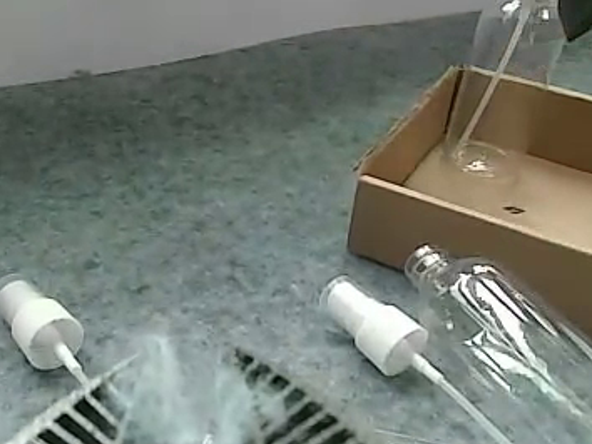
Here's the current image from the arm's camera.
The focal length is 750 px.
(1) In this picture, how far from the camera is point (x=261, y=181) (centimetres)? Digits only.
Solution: 40.3
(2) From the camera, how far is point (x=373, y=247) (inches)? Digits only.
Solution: 13.7
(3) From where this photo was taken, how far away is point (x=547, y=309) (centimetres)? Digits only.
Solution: 32.0
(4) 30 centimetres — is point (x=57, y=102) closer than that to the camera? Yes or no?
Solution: no
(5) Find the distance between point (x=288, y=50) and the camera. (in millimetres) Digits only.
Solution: 550
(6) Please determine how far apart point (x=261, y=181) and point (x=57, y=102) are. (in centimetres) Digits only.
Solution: 14.5
